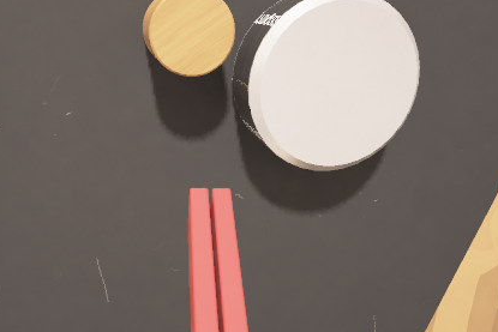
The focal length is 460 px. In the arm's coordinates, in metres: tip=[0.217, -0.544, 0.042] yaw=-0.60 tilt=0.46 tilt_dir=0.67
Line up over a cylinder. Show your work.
Cylinder: at (189, 30)
Going straight down, the gripper lands at: (156, 106)
Error right in the image ≈ 0.009 m
Error up in the image ≈ 0.040 m
Image right, in the arm's axes = (cos(yaw), sin(yaw)) = (cos(-0.60), sin(-0.60)) = (0.825, -0.565)
Image up, in the arm's axes = (-sin(yaw), cos(yaw)) = (0.565, 0.825)
Move = error right * image right + error up * image up = 0.009 * (0.825, -0.565) + 0.040 * (0.565, 0.825) = (0.030, 0.028) m
New position = tip + move = (0.217, -0.544) + (0.030, 0.028) = (0.247, -0.516) m
Length of the move = sqrt(0.030^2 + 0.028^2) = 0.041 m
Lined up already (within 0.02 m)? 0.041 >= 0.02, so no
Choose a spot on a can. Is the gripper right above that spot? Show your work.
Can: at (327, 77)
Going straight down, the gripper lands at: (156, 106)
Error right in the image ≈ 0.074 m
Error up in the image ≈ 0.020 m
Image right, in the arm's axes = (cos(yaw), sin(yaw)) = (cos(-0.60), sin(-0.60)) = (0.825, -0.565)
Image up, in the arm's axes = (-sin(yaw), cos(yaw)) = (0.565, 0.825)
Move = error right * image right + error up * image up = 0.074 * (0.825, -0.565) + 0.020 * (0.565, 0.825) = (0.072, -0.025) m
New position = tip + move = (0.217, -0.544) + (0.072, -0.025) = (0.289, -0.569) m
Length of the move = sqrt(0.072^2 + (-0.025)^2) = 0.076 m
Lined up (within 0.02 m)? 0.076 >= 0.02, so no
